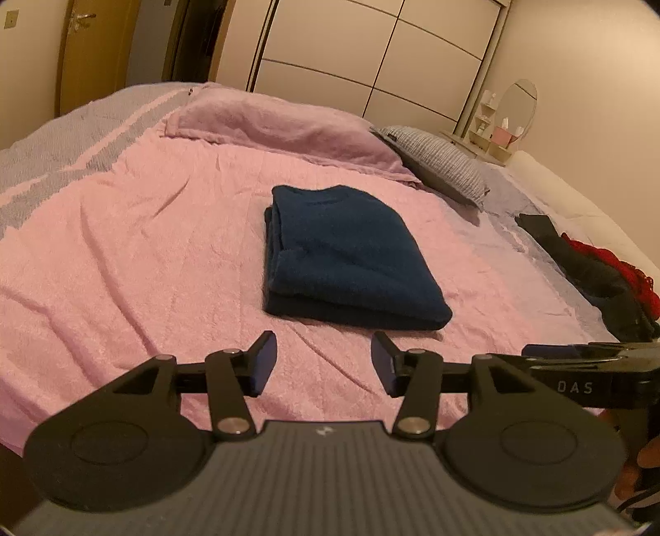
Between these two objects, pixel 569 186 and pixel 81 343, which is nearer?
pixel 81 343

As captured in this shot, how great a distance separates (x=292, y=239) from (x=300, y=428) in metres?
0.322

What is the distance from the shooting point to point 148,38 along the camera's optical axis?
207.8 centimetres

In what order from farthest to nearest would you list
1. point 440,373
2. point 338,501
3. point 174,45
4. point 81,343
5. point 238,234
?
point 174,45
point 238,234
point 81,343
point 440,373
point 338,501

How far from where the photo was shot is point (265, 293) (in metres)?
0.342

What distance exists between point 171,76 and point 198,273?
10.753ft

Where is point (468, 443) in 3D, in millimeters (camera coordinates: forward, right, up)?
(52, 29, -37)

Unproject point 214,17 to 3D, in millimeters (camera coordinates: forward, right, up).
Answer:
(2322, -1208, 2664)

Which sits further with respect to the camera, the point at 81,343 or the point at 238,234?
the point at 238,234

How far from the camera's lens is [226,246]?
15.31 inches

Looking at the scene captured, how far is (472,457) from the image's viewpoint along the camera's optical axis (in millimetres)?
47

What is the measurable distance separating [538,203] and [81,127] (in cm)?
165.0

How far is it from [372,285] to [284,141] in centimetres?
57.4

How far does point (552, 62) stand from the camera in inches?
53.02

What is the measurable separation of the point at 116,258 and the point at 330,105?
7.249 ft

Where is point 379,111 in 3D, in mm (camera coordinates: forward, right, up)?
(2213, 416, 1232)

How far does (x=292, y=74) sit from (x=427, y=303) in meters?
2.176

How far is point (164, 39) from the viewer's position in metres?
2.147

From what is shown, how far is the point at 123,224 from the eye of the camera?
356mm

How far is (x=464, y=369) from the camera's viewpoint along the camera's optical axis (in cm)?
9.0

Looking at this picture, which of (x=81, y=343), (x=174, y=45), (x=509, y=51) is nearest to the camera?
(x=81, y=343)

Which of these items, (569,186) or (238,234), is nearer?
(238,234)

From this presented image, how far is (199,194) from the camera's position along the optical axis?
50.7 cm
